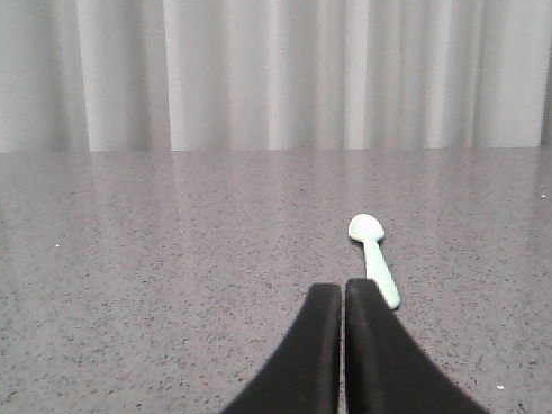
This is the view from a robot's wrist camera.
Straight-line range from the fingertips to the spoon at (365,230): thirty-eight centimetres.
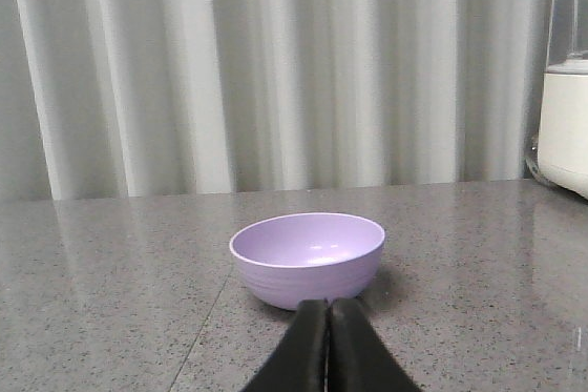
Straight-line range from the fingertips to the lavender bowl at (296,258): thirty-eight centimetres.
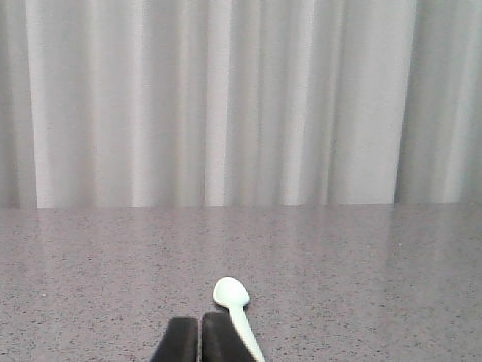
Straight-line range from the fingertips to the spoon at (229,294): thirty-three centimetres.
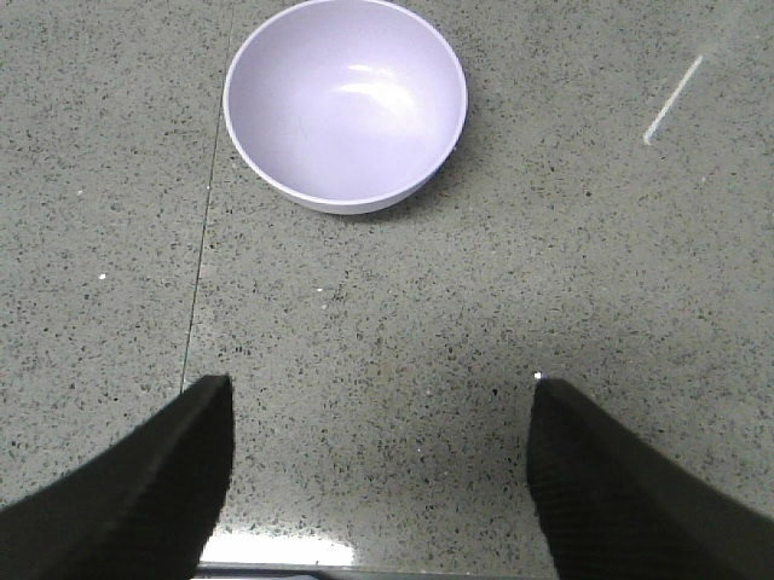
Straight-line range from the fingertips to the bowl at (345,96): thirty centimetres.
